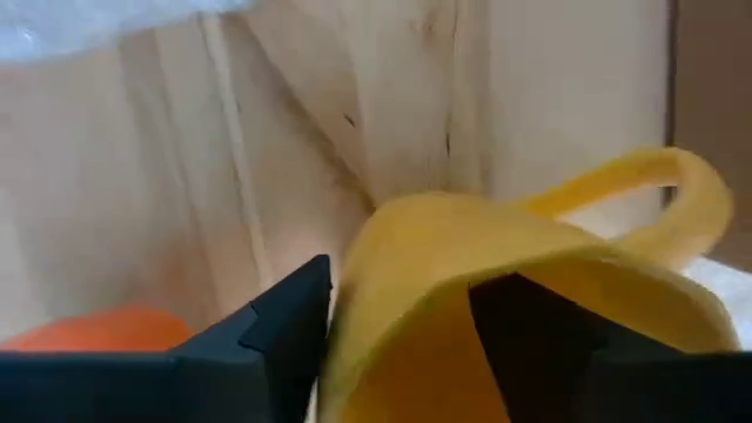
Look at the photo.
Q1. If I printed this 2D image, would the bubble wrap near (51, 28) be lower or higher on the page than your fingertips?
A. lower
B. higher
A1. B. higher

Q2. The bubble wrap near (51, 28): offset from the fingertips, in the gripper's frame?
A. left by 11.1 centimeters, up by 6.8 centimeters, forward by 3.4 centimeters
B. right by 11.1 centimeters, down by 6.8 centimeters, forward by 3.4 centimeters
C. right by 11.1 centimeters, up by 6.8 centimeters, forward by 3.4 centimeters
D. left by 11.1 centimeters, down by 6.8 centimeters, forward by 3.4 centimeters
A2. A. left by 11.1 centimeters, up by 6.8 centimeters, forward by 3.4 centimeters

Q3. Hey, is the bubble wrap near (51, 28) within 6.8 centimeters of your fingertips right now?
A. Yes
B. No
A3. B. No

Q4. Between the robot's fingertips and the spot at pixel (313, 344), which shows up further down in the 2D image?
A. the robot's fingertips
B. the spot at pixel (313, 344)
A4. B. the spot at pixel (313, 344)

